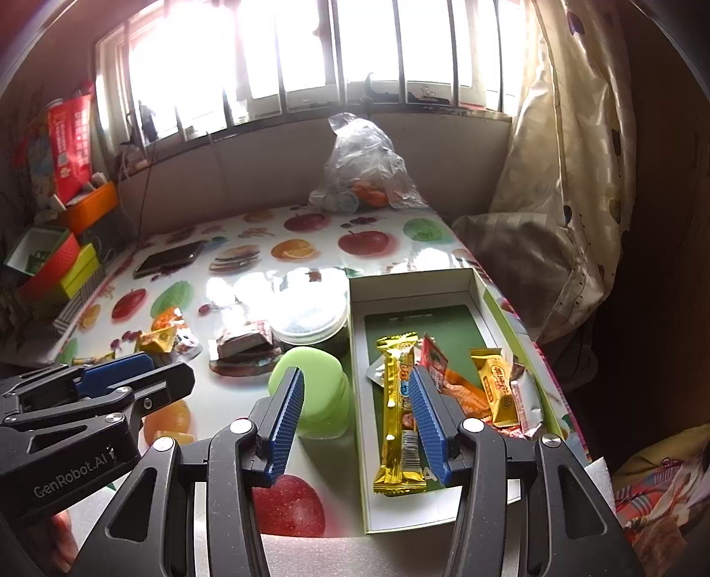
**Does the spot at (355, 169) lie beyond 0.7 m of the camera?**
no

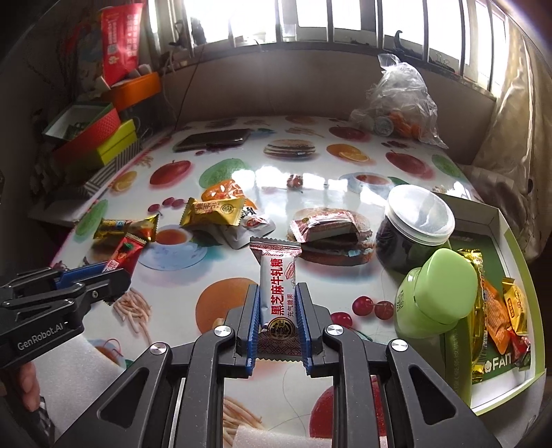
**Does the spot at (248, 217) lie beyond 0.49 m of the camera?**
no

